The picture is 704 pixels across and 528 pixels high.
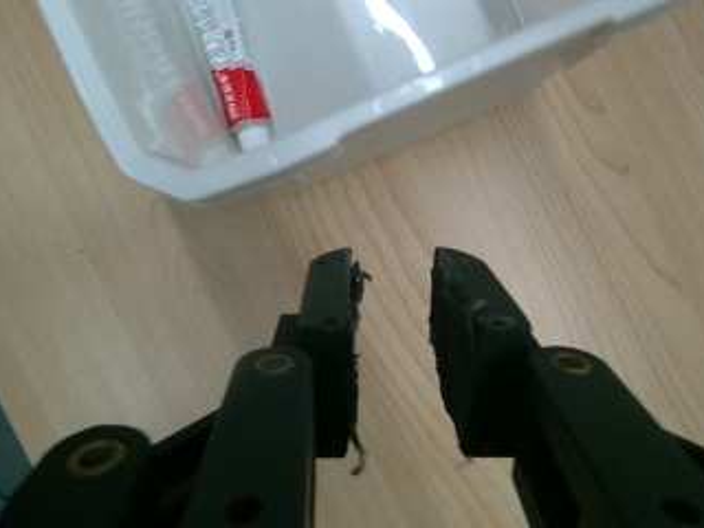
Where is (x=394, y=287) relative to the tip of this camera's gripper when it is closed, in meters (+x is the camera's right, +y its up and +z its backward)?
(0.012, -0.005, -0.135)

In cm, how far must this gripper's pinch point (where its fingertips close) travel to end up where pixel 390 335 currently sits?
14.0

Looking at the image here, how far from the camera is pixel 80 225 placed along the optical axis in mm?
249

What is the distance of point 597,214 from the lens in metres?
0.241

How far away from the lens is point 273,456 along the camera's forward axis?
5.5 centimetres

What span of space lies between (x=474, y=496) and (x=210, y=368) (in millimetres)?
156

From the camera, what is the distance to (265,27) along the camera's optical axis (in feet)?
0.784

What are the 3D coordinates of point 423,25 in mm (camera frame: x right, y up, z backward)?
(36, 119, -237)

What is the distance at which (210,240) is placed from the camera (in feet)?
0.814

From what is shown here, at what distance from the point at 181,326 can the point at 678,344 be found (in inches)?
10.20

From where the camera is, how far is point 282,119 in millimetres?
241

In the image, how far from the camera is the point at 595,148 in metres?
0.239

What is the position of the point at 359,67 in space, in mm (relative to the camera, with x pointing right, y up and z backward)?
(4, 99, -239)

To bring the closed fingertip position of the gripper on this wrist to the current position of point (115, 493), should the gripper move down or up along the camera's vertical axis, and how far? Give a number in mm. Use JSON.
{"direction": "down", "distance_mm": 19}

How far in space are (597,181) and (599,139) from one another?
0.069 feet

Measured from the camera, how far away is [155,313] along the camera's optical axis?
0.252 m

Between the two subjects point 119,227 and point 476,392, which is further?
point 119,227

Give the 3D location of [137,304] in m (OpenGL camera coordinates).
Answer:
(-0.113, -0.021, -0.252)

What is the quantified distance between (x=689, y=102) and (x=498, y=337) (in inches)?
9.29

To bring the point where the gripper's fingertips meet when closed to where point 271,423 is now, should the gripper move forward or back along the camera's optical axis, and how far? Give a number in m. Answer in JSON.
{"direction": "back", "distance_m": 0.052}

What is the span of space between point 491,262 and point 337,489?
0.145 metres

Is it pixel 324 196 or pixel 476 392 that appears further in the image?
pixel 324 196

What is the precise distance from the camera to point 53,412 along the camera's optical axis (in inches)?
10.11

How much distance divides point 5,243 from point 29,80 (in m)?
0.085
